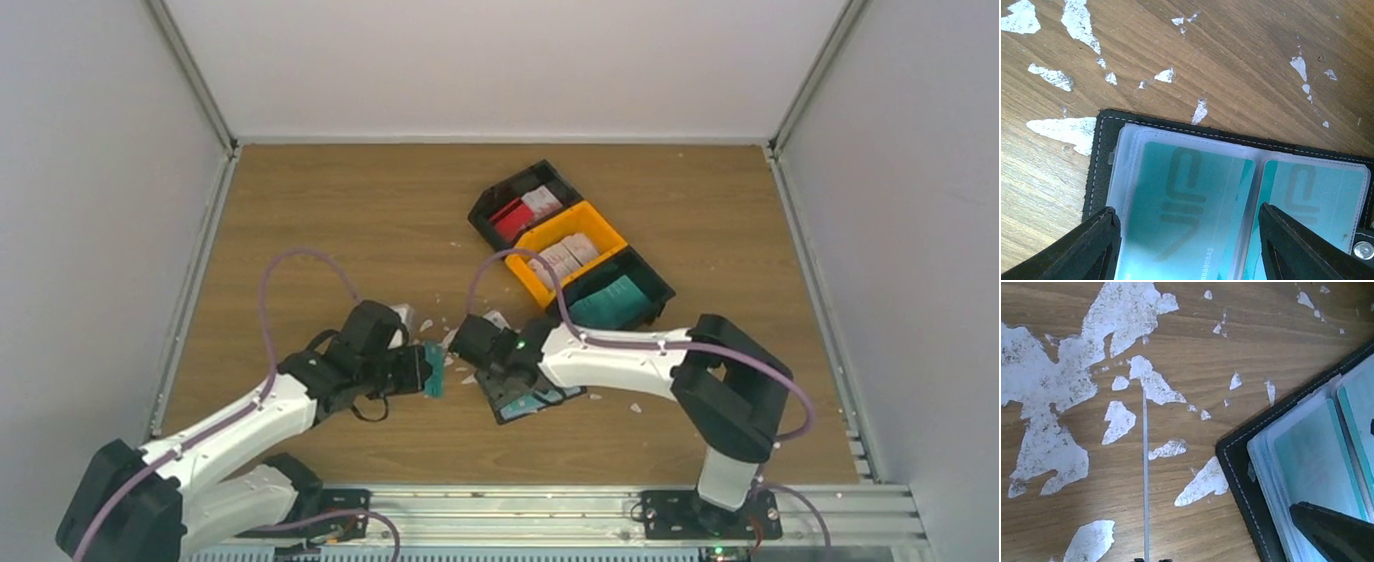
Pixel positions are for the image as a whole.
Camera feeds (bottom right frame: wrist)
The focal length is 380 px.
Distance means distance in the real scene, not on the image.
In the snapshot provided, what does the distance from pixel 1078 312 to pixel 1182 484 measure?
0.274 ft

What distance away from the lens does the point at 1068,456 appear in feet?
0.461

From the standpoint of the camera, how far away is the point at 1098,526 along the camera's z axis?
146mm

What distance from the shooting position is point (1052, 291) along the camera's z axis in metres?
0.140

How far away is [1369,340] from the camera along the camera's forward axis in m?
0.255

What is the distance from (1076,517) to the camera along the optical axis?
14.1cm

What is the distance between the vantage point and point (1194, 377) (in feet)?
0.579

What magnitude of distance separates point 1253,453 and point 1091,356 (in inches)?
3.38

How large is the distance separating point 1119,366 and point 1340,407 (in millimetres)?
129

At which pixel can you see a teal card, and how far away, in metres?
(1309, 472), 0.201 metres

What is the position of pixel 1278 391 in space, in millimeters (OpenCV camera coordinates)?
(47, -15, 208)

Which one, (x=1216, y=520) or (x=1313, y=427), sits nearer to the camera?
(x=1216, y=520)

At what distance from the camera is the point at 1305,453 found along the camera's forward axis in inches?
7.87

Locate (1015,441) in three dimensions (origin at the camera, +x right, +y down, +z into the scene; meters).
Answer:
(-0.061, 0.007, 0.129)

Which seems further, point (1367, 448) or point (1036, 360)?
point (1367, 448)

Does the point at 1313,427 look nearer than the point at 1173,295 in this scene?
No

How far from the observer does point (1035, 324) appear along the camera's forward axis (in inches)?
5.36

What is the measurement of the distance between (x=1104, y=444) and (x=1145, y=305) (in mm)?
61
